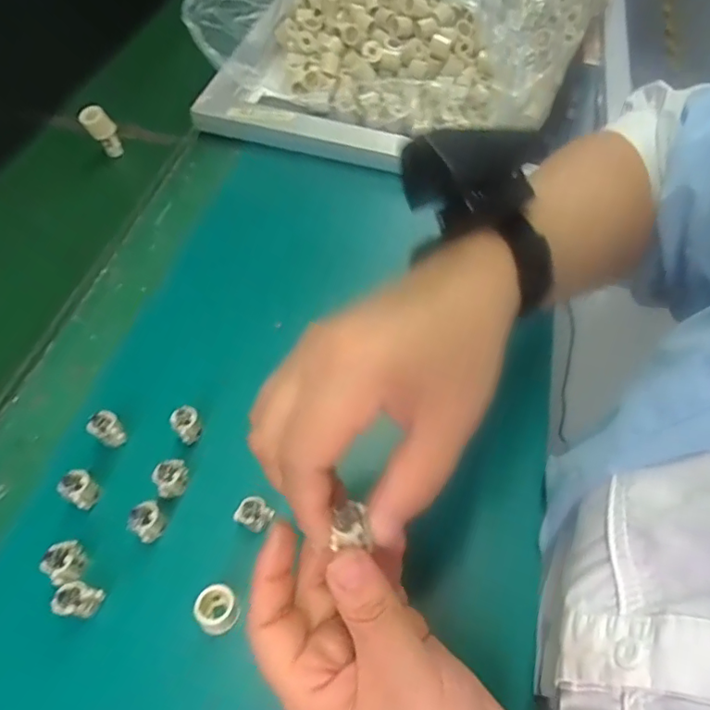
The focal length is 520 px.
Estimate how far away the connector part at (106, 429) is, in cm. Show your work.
Edge pixels: (92, 415), (125, 441)
Actual size ≈ 2.6 cm
Size in the image = √((125 - 92)² + (441 - 415)²) = 42 px
Distance from the camera = focal length · actual size / size in the image = 520 · 2.6 / 42 = 32.2 cm
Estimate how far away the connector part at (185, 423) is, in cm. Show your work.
Edge pixels: (186, 404), (186, 445)
Actual size ≈ 2.5 cm
Size in the image = 445 - 404 = 41 px
Distance from the camera = focal length · actual size / size in the image = 520 · 2.5 / 41 = 31.7 cm
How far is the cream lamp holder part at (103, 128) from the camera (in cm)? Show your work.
Edge pixels: (83, 108), (123, 153)
Actual size ≈ 5.5 cm
Size in the image = √((123 - 83)² + (153 - 108)²) = 60 px
Distance from the camera = focal length · actual size / size in the image = 520 · 5.5 / 60 = 47.7 cm
